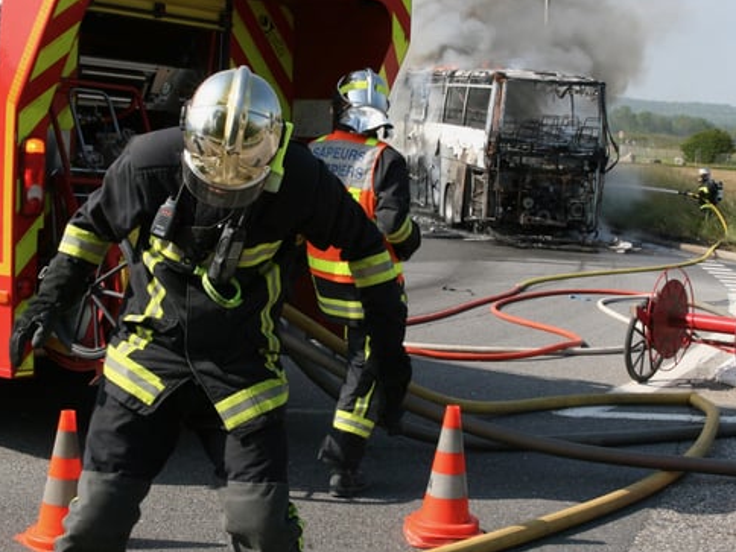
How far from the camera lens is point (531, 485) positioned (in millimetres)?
5940

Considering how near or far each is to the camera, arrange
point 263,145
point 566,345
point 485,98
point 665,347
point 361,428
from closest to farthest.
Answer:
1. point 263,145
2. point 361,428
3. point 665,347
4. point 566,345
5. point 485,98

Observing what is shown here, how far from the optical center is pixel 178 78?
752 centimetres

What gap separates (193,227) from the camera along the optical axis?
3.57m

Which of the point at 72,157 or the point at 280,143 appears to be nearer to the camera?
the point at 280,143

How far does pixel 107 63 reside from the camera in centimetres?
718

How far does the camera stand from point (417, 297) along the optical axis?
13135 mm

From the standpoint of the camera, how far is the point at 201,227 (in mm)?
3560

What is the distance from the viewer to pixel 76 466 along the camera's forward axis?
468 cm

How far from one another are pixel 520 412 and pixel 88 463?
4.06 metres

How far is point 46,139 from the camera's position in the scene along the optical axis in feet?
19.1

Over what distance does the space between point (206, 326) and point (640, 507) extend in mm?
2740

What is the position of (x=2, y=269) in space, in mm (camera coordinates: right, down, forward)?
(-1640, -27, 5704)

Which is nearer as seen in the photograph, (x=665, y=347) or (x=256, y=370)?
(x=256, y=370)

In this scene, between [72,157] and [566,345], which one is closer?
[72,157]

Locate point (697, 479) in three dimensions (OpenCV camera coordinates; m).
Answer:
(1.56, 0.96, 6.08)

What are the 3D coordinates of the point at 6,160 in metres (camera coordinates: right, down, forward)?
(-1.60, -0.51, 5.64)

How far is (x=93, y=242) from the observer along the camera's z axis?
3.70 m

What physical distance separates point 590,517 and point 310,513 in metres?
1.17

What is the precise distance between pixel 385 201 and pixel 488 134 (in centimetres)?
1409

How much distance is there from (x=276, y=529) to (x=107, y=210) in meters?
1.03

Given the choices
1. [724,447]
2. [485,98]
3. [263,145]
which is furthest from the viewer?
[485,98]

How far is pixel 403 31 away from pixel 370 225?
11.3 ft
